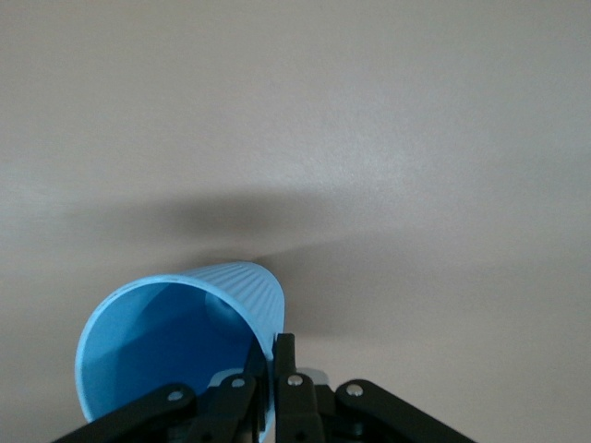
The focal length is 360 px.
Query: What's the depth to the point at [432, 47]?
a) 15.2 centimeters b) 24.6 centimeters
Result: b)
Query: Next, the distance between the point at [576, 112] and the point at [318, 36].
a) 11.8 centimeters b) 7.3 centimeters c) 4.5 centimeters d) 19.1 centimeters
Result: d)
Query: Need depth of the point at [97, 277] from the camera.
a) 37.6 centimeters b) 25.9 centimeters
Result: b)
